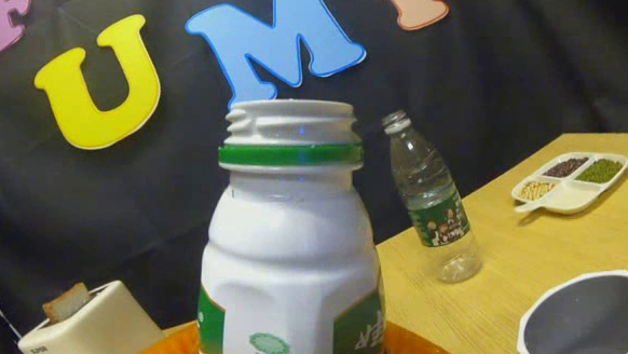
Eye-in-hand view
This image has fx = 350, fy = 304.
| white divided dish position in the image | (570, 181) |
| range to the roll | can't see any roll |
| depth to the white juice bottle seen at (291, 296) | 0.078 m |
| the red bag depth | not visible |
